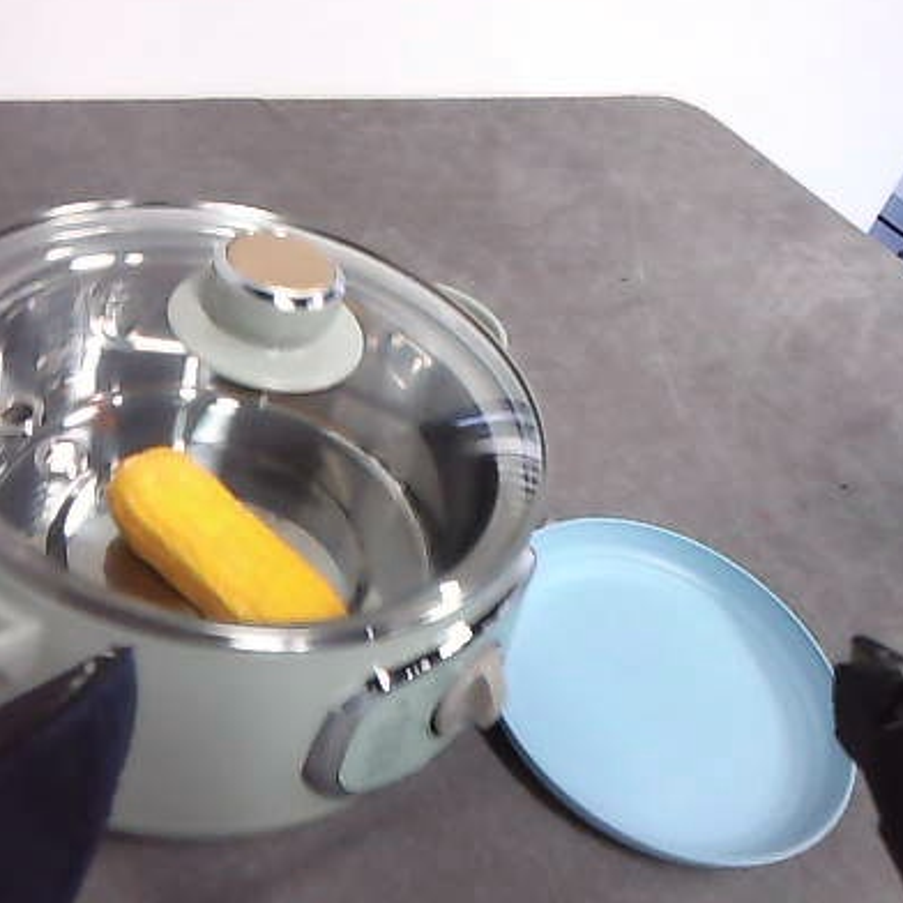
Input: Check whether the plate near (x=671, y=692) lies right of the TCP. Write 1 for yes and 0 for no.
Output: 1
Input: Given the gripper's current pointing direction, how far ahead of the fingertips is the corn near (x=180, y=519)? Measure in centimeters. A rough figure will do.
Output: 26
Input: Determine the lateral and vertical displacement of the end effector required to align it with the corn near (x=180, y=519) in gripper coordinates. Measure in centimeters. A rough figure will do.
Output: left 12, down 9
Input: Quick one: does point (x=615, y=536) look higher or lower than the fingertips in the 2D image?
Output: higher
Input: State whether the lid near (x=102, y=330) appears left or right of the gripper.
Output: left
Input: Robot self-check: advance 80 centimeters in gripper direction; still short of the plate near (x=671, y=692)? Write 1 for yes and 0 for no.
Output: 0
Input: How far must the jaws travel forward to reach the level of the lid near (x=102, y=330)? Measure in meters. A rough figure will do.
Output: 0.31
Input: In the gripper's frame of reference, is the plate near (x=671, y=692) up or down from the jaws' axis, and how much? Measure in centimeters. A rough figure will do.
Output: down 22
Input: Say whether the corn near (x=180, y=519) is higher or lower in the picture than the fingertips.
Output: higher
